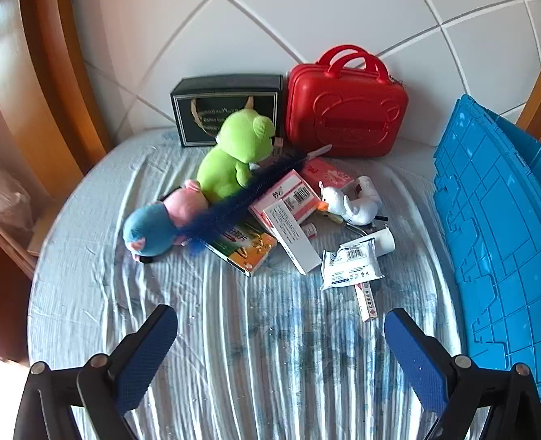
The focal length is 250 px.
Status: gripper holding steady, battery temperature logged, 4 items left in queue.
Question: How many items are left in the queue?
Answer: 4 items

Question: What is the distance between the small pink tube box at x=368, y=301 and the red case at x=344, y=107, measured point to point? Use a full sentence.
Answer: Measured in 3D, the distance from the small pink tube box at x=368, y=301 to the red case at x=344, y=107 is 423 millimetres.

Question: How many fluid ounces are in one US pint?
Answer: 16 fluid ounces

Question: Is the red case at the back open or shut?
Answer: Shut

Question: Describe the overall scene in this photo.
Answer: A mix of plush toys, small boxes and packets is piled on a striped, silvery-grey fabric surface. A dark box and a case with a handle stand at the back against a pale wall, and a blue bin is at the right. Two dark gripper fingers reach in from the bottom corners.

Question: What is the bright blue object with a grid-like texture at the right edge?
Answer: A plastic bin or basket

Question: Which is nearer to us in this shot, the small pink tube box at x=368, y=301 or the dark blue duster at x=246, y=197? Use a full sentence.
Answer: Comparing the small pink tube box at x=368, y=301 and the dark blue duster at x=246, y=197, the smaller distance from the camera belongs to the small pink tube box.

